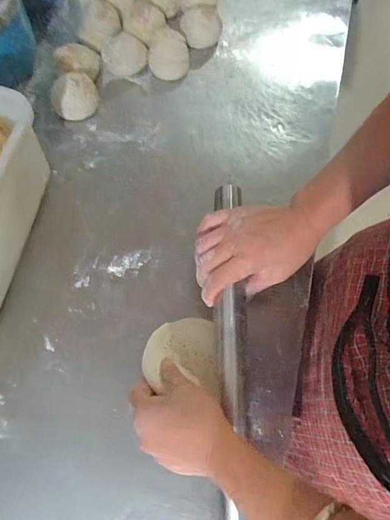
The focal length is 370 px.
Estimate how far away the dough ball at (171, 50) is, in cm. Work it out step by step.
Opposite edges: (168, 26), (168, 81)
Actual span ≈ 8.1 cm
Span in pixels = 81 - 26 = 55 px
Distance from the camera = focal length * actual span / span in pixels = 370 * 8.1 / 55 = 54.5 cm
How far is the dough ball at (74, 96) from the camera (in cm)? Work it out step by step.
Opposite edges: (74, 71), (74, 121)
Actual span ≈ 7.0 cm
Span in pixels = 121 - 71 = 50 px
Distance from the camera = focal length * actual span / span in pixels = 370 * 7.0 / 50 = 51.8 cm
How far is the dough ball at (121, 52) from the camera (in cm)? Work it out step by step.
Opposite edges: (101, 54), (147, 54)
Actual span ≈ 6.8 cm
Span in pixels = 147 - 101 = 46 px
Distance from the camera = focal length * actual span / span in pixels = 370 * 6.8 / 46 = 54.7 cm
